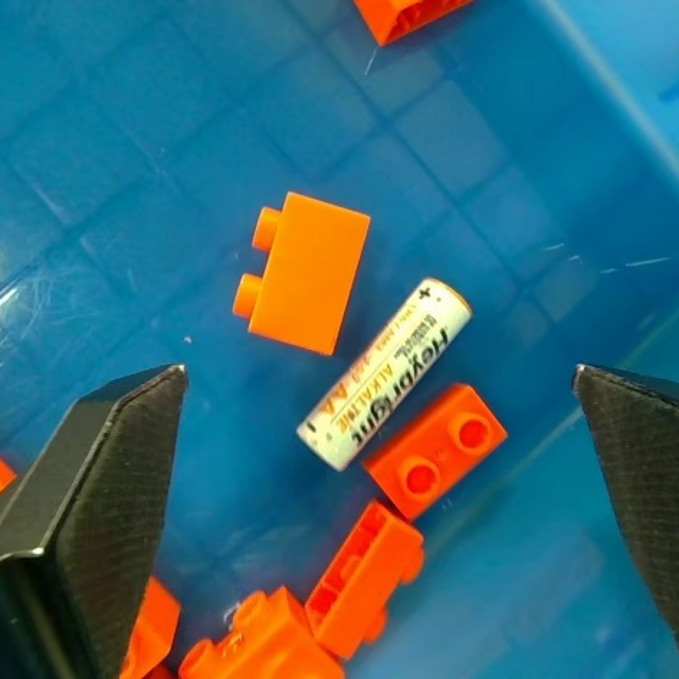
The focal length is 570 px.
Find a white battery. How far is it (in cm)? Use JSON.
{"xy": [433, 315], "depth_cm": 14.0}
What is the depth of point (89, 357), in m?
0.148
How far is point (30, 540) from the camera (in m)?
0.057
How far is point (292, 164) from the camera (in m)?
0.153
